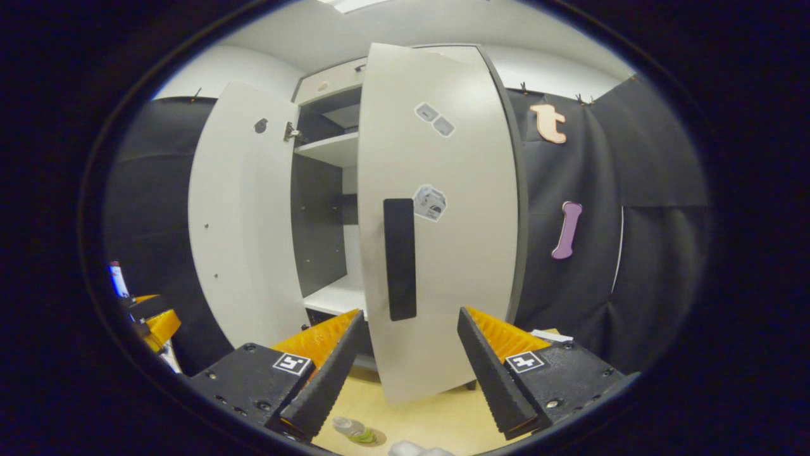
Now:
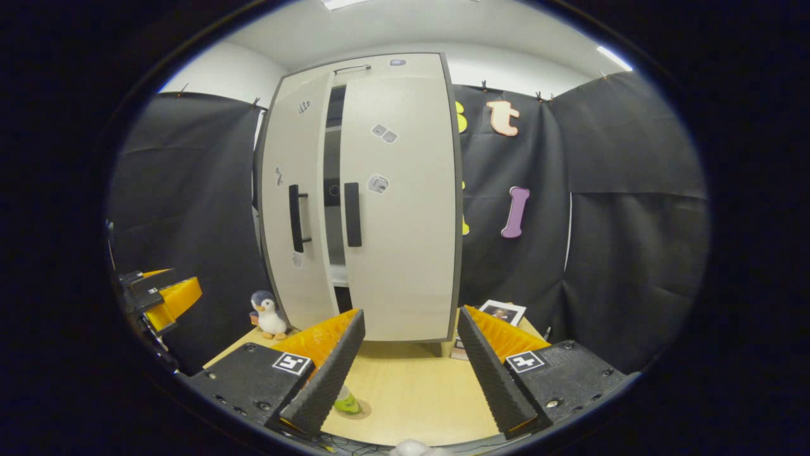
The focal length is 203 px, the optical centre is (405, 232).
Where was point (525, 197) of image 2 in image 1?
[578, 213]
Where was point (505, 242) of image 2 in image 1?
[555, 264]
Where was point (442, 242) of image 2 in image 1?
[499, 279]
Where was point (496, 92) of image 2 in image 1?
[537, 95]
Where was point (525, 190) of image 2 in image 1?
[578, 205]
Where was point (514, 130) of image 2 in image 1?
[562, 137]
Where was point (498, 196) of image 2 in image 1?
[550, 212]
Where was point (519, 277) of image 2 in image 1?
[566, 301]
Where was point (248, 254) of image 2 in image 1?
hidden
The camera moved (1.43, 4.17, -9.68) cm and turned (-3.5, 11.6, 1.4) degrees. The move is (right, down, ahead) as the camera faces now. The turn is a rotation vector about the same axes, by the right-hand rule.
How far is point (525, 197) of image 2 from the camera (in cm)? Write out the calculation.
Same point in image 1: (578, 213)
Lens distortion: too large to triangulate
Estimated depth ≈ 91.2 cm
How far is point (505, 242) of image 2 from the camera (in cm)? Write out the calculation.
Same point in image 1: (555, 264)
Lens distortion: too large to triangulate
Estimated depth ≈ 96.4 cm
